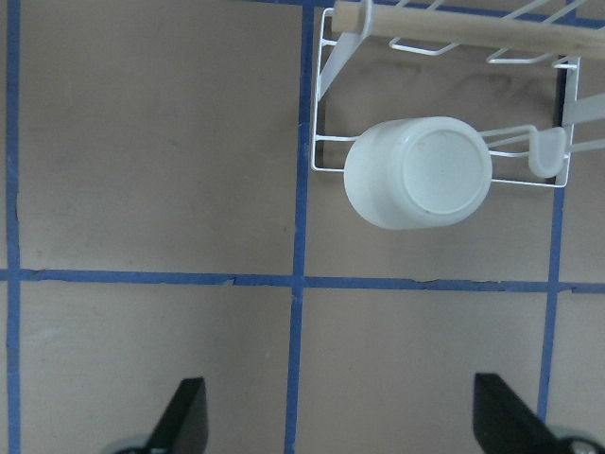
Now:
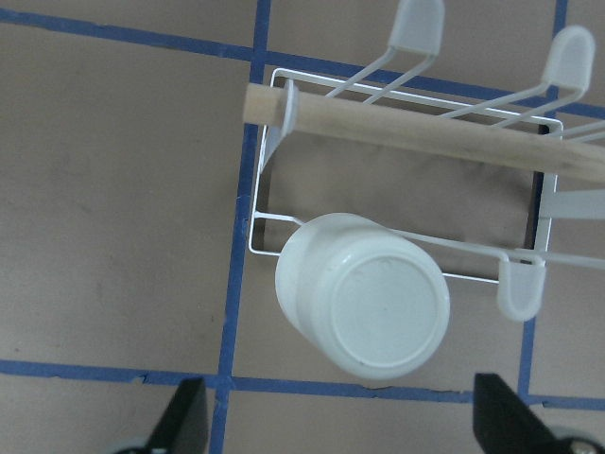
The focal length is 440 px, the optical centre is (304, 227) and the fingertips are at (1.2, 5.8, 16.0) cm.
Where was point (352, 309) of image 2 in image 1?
[418, 172]
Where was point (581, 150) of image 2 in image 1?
[590, 33]
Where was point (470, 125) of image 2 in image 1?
[502, 21]
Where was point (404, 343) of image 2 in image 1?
[458, 197]
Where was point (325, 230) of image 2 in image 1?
[387, 126]
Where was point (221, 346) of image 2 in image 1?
[294, 251]
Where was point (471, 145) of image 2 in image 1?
[504, 35]
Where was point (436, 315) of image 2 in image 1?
[482, 173]
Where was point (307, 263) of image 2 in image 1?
[376, 149]
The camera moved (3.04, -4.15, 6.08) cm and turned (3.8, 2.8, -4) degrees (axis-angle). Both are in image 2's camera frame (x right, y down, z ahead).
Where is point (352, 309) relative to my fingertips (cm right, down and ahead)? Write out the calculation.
Same point in image 1: (418, 172)
Lens distortion: small
With the camera's turn undone = (418, 172) rotated by (-3.8, -2.8, 4) degrees = (397, 209)
Disparity in y = 209 - 309 = -100 px
Pixels from centre = 209 - 227 = -18 px
Depth = (focal length · move down - pixels from centre · move ahead) / disparity = (440 · (-4.15) - (-18) · 6.08) / (-100) = (-1826 - (-109.44)) / (-100) = -1716.56 / (-100) = 17.2 cm
Right of the camera = (x - centre x) · depth / focal length = (352 - 304) · 17.2 / 440 = 1.9 cm
Down from the camera = (y - centre y) · depth / focal length = (309 - 227) · 17.2 / 440 = 3.2 cm
Offset = (right, down, depth) - fingertips = (1.9, 3.2, 17.2) - (1.2, 5.8, 16.0) = (0.7, -2.6, 1.2) cm
Would closing now pinch that exact spot? no
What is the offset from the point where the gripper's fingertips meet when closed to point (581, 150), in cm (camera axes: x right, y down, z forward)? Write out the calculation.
Same point in image 1: (590, 33)
Lens distortion: small
With the camera's turn undone = (590, 33) rotated by (-3.8, -2.8, 4) degrees = (565, 90)
Disparity in y = 90 - 150 = -60 px
Pixels from centre = 90 - 227 = -137 px
Depth = (focal length · move down - pixels from centre · move ahead) / disparity = (440 · (-4.15) - (-137) · 6.08) / (-60) = (-1826 - (-832.96)) / (-60) = -993.04 / (-60) = 16.6 cm
Right of the camera = (x - centre x) · depth / focal length = (581 - 304) · 16.6 / 440 = 10.5 cm
Down from the camera = (y - centre y) · depth / focal length = (150 - 227) · 16.6 / 440 = -2.9 cm
Offset = (right, down, depth) - fingertips = (10.5, -2.9, 16.6) - (1.2, 5.8, 16.0) = (9.3, -8.7, 0.6) cm
Would closing now pinch that exact spot? no
